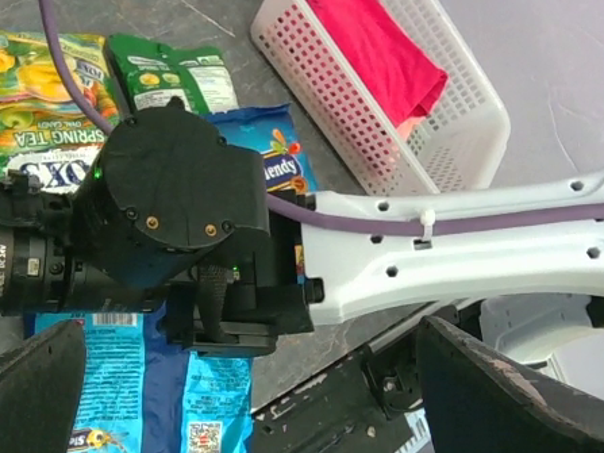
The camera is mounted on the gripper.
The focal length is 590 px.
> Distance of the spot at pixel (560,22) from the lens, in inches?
31.9 in
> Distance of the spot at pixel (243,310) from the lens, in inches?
11.1 in
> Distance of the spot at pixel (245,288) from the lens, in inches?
11.2 in
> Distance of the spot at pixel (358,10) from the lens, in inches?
29.4 in
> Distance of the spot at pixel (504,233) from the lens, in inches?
11.4 in
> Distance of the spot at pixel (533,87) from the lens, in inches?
33.5 in
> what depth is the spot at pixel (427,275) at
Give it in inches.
11.2 in
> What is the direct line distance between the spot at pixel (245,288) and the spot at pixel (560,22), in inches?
27.9 in
